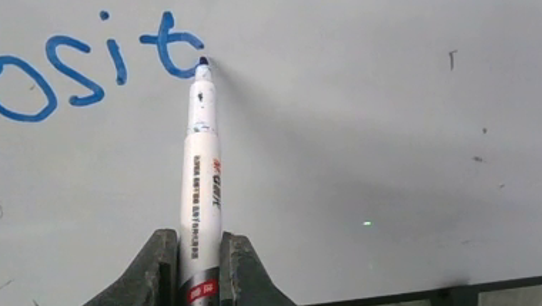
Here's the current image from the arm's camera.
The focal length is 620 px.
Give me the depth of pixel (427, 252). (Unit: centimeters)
26.4 cm.
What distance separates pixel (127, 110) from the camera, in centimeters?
20.2 cm.
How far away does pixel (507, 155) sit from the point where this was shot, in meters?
0.234 m.
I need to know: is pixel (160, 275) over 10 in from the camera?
No.
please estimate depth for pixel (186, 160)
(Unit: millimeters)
159 mm.
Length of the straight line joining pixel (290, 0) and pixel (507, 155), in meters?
0.106 m.
